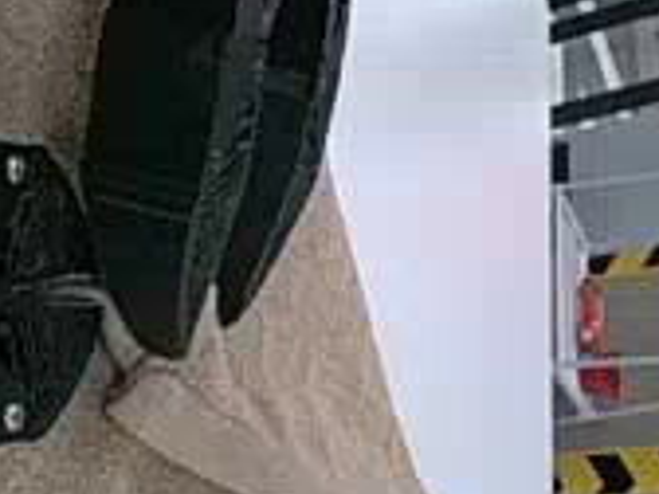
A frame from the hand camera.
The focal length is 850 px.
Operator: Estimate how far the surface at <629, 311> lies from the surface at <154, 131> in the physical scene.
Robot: about 2.354 metres
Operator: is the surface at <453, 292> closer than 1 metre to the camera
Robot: yes
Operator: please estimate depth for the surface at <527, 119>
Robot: about 0.716 metres
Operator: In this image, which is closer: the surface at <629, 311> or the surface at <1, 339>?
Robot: the surface at <1, 339>
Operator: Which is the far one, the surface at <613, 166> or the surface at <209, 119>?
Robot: the surface at <613, 166>
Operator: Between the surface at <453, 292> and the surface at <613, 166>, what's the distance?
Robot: about 2.350 metres
